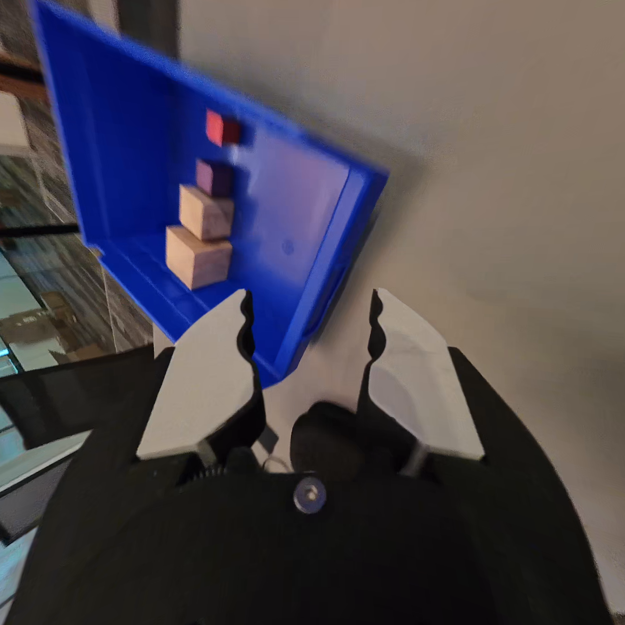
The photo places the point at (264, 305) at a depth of 31.9 centimeters.
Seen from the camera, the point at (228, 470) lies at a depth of 5.6 centimeters.
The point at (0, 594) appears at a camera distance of 284.4 centimeters.
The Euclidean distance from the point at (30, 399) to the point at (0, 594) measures 425.7 centimeters.
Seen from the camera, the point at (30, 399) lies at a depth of 82.2 centimeters.
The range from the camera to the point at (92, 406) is 97.1 centimeters.
